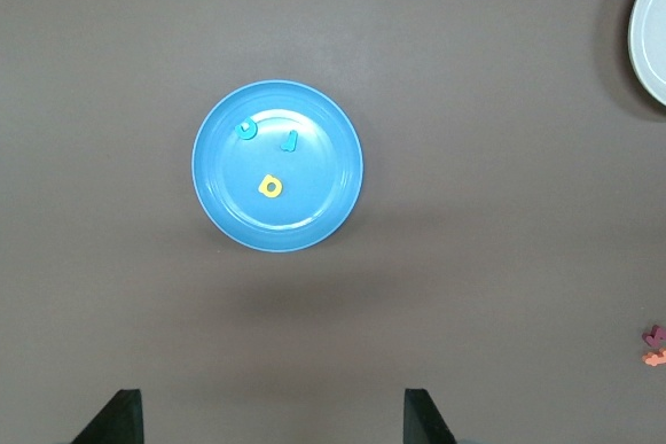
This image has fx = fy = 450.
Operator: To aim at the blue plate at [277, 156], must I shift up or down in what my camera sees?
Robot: Up.
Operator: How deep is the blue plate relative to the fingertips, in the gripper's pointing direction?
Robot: ~37.6 cm.
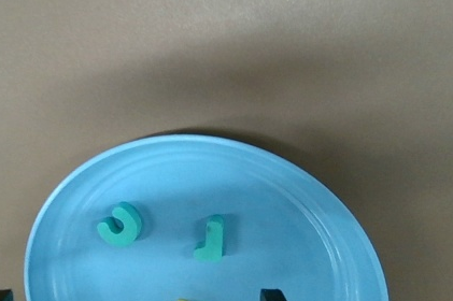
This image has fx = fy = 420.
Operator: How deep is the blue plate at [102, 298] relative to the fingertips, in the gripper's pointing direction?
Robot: ~8.6 cm.
